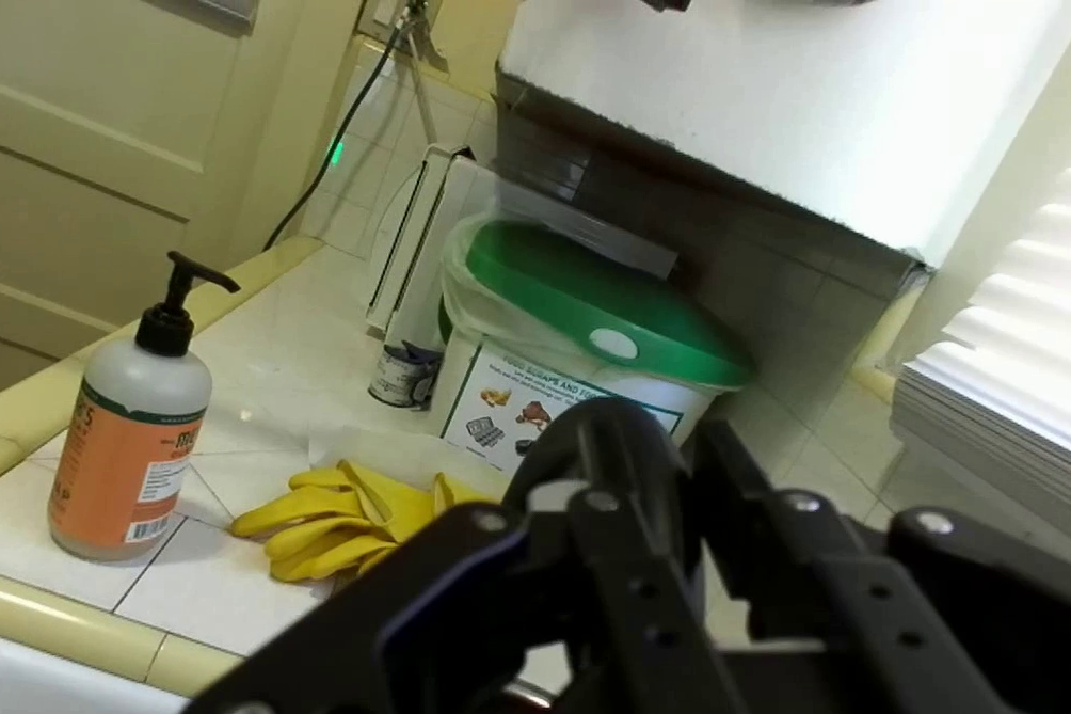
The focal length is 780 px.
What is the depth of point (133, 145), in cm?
145.3
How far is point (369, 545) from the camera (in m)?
0.506
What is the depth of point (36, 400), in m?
0.562
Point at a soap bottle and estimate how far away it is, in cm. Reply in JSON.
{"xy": [132, 437], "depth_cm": 42.2}
